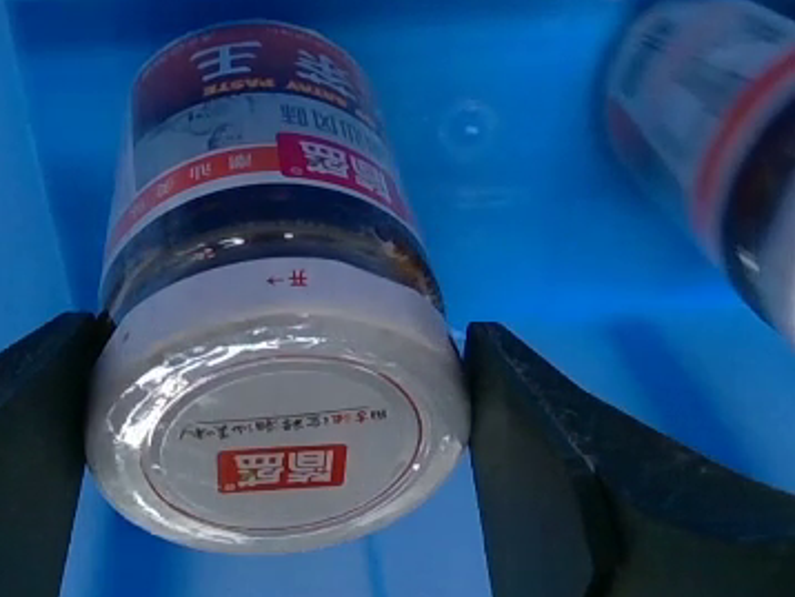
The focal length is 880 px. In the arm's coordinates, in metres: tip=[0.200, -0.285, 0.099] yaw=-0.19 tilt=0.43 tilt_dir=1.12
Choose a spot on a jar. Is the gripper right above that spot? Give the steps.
Jar: at (280, 393)
Where the gripper would land: (280, 339)
Error right in the image: about -0.002 m
Error up in the image: about 0.013 m, after correcting for the viewing angle (in raw pixels, the point is below the landing spot)
Image right, in the arm's axes = (cos(yaw), sin(yaw)) = (cos(-0.19), sin(-0.19)) = (0.982, -0.189)
Image up, in the arm's axes = (-sin(yaw), cos(yaw)) = (0.189, 0.982)
Move = error right * image right + error up * image up = -0.002 * (0.982, -0.189) + 0.013 * (0.189, 0.982) = (0.000, 0.013) m
Goal = tip + move = (0.200, -0.285) + (0.000, 0.013) = (0.200, -0.272) m
Distance to move = sqrt(0.000^2 + 0.013^2) = 0.013 m
Lined up (within 0.02 m)? 0.013 < 0.02, so yes
